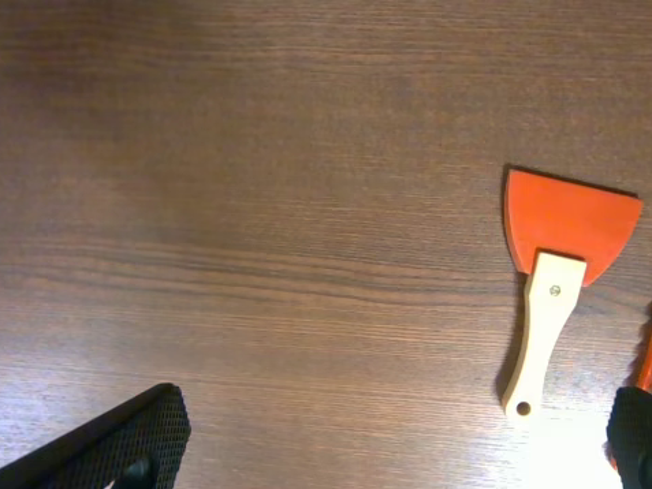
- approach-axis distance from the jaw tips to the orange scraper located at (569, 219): 22 cm
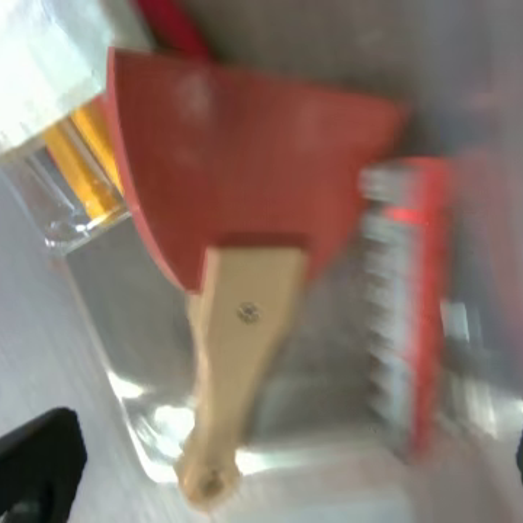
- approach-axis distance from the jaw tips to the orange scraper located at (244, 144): 8 cm
